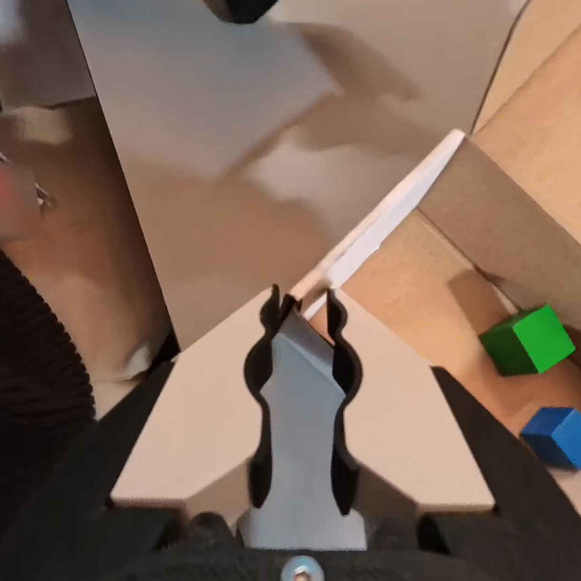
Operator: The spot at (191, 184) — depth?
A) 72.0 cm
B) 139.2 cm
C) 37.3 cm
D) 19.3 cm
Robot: D
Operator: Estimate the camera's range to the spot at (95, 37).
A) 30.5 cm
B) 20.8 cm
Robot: B
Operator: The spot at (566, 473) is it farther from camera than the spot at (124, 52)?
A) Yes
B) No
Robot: B
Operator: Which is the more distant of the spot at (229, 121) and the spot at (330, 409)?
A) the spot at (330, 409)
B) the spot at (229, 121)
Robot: B
